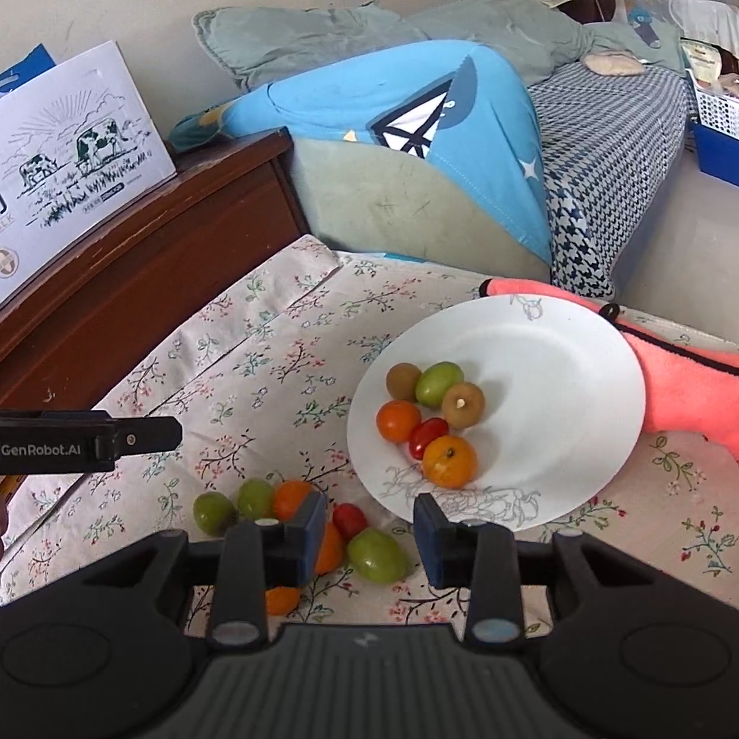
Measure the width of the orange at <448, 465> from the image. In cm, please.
Probably around 3.2cm.
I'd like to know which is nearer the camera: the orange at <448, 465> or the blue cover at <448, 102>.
Closer: the orange
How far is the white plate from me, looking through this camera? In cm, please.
Roughly 28.7cm from the viewpoint.
